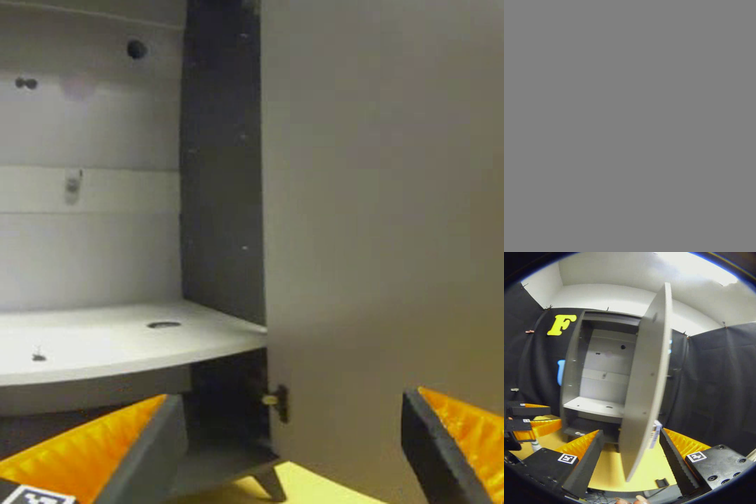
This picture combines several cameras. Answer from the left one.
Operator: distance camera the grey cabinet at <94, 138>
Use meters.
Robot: 0.674 m.
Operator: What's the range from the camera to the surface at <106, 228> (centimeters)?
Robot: 70.2 cm.
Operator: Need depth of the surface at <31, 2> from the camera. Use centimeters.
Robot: 56.7 cm.
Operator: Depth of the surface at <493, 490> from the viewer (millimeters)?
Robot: 84 mm.
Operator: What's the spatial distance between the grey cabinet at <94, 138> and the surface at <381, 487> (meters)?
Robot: 0.678 m.
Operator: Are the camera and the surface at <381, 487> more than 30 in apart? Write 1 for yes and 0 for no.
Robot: 0
